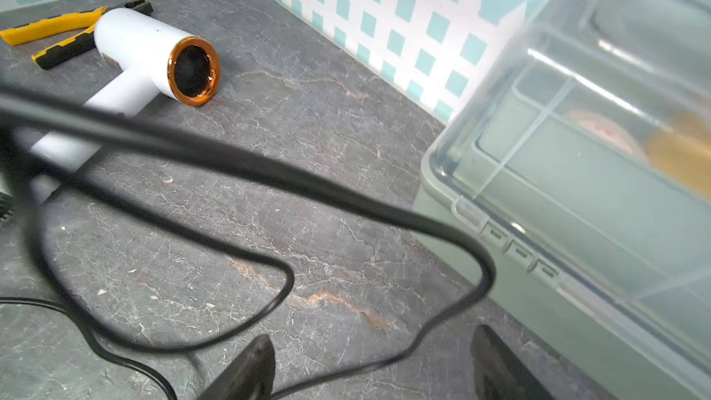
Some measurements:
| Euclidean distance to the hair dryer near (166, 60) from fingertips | 352 mm |
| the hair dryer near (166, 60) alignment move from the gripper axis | left: 222 mm, up: 88 mm |
